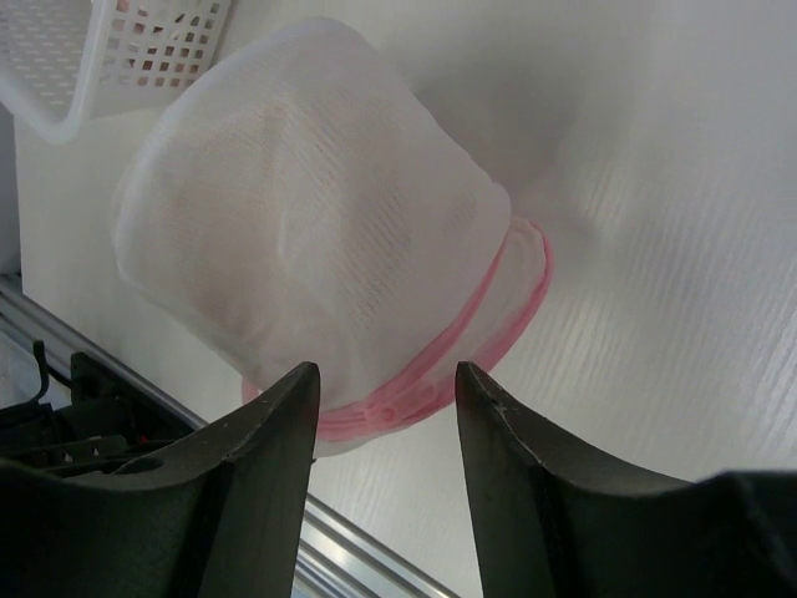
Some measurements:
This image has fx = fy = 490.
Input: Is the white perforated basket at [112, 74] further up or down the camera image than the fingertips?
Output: up
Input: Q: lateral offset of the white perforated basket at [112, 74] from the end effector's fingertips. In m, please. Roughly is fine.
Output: left by 0.16 metres
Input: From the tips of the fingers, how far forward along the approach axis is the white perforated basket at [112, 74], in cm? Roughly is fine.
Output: 20 centimetres
